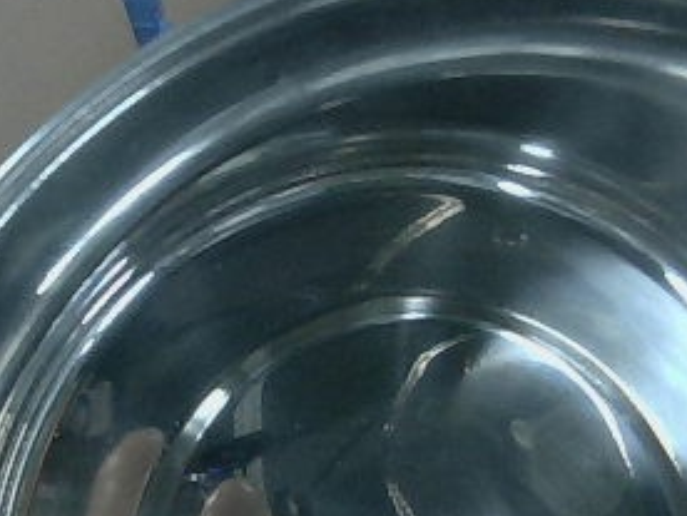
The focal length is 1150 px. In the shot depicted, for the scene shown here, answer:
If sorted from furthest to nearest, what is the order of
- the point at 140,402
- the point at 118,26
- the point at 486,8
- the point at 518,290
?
the point at 118,26 → the point at 518,290 → the point at 140,402 → the point at 486,8

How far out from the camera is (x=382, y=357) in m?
0.274

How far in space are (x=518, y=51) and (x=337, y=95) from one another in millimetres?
33

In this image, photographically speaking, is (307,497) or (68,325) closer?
(68,325)

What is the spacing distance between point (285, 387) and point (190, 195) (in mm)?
77

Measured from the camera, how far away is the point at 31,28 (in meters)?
0.303

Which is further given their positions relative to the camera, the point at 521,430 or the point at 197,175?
the point at 521,430

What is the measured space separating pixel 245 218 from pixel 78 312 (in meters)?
0.045

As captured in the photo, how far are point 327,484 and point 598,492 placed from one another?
0.213 feet

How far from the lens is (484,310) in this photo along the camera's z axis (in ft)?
0.898

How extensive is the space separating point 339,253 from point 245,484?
0.059 metres

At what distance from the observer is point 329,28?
0.625 feet

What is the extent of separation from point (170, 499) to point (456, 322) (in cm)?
7.8

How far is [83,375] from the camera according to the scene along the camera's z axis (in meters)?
0.218

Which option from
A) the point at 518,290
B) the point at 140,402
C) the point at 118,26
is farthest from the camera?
the point at 118,26

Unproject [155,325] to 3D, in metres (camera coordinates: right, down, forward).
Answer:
(-0.039, 0.014, 0.237)

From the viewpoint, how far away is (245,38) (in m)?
0.184

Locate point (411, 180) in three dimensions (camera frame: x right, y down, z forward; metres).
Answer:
(0.014, -0.016, 0.242)

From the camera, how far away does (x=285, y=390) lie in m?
0.269

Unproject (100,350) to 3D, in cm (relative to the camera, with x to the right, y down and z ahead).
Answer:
(-4.7, 1.8, 22.1)

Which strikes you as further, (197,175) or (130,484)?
(130,484)

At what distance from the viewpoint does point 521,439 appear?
11.02 inches

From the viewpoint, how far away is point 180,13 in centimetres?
31.2
